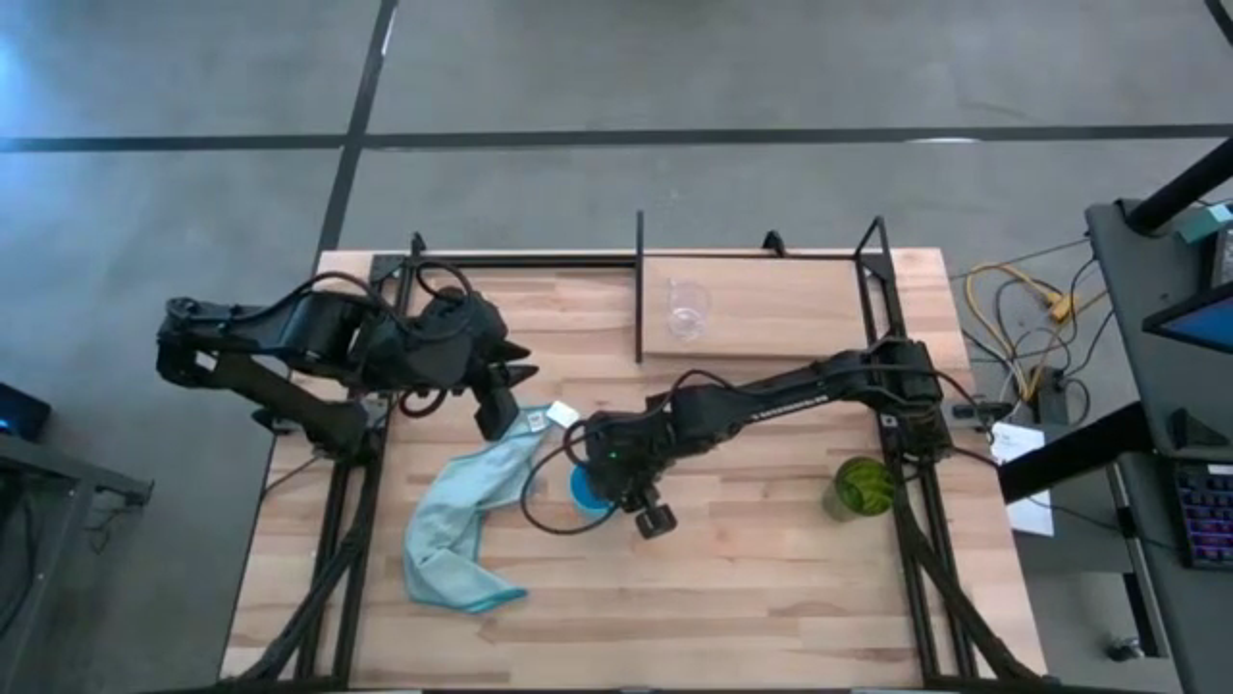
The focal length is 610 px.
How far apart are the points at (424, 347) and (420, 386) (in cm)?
10.1
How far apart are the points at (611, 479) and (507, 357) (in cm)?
21.3
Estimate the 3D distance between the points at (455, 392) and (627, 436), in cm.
21.0
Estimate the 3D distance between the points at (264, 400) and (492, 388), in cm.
35.7
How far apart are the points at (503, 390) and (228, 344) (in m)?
0.27
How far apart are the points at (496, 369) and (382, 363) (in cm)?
13.9
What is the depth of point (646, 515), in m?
0.81
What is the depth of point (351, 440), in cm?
91.0
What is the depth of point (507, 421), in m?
0.62
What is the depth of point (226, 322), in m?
0.59
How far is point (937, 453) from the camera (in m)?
0.90
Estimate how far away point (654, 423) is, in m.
0.75
